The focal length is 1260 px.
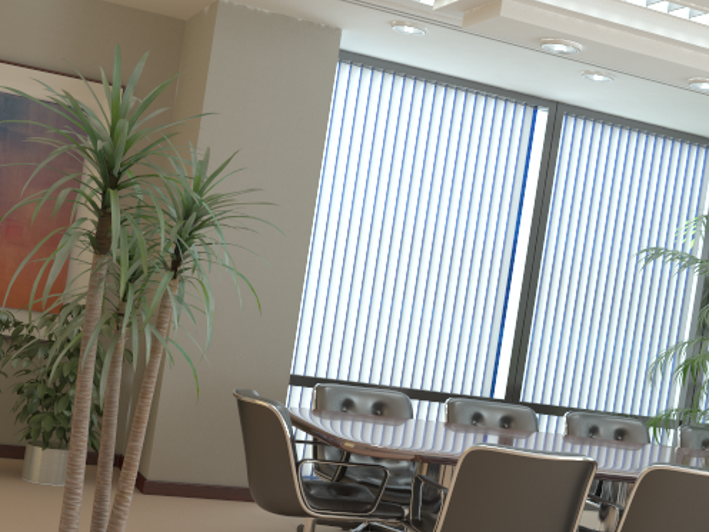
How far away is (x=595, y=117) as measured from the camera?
9488mm

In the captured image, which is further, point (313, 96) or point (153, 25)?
point (153, 25)

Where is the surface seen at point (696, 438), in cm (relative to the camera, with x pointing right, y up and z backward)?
(229, -115, -823)

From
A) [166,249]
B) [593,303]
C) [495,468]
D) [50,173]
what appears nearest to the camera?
[166,249]

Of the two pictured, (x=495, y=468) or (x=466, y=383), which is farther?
(x=466, y=383)

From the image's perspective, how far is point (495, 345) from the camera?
370 inches

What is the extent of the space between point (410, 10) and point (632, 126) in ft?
9.93

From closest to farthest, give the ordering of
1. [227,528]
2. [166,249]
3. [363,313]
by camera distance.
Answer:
1. [166,249]
2. [227,528]
3. [363,313]

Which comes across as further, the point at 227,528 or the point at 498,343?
the point at 498,343

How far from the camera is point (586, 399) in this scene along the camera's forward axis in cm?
969

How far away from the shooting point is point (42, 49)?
8.44m

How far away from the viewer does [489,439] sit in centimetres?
655

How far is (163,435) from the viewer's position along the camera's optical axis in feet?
25.7

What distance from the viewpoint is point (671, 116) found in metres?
9.18

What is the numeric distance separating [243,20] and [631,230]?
3601 mm

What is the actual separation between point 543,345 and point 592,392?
583 mm

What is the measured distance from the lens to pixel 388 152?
29.7 feet

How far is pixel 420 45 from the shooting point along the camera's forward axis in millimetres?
8179

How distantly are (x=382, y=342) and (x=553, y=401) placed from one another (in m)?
1.49

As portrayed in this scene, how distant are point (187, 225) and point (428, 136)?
543cm

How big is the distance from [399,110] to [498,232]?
116 cm

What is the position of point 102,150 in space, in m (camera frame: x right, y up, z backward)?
(-0.74, 0.34, -3.88)

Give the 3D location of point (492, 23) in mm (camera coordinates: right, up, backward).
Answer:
(702, 1223, -6402)
